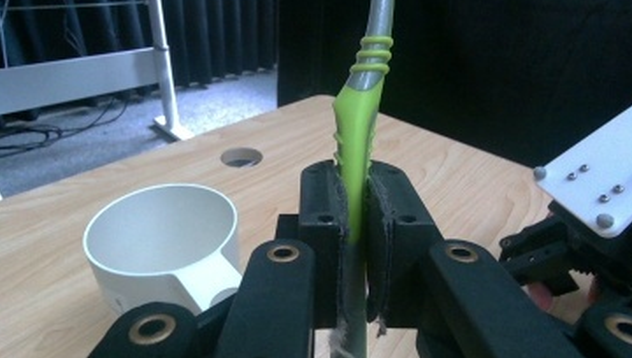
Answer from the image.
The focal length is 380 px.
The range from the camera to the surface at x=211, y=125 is 1.84 m.
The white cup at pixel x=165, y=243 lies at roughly 0.24 m from the camera.
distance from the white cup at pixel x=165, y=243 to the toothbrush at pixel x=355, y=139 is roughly 0.19 m
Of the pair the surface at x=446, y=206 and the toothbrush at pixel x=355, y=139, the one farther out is the surface at x=446, y=206.
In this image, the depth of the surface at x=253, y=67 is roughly 2.47 m.
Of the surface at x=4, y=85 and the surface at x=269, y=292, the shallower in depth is the surface at x=269, y=292.
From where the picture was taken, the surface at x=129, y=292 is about 0.17 m away.
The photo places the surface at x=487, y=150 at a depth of 1.26 m.
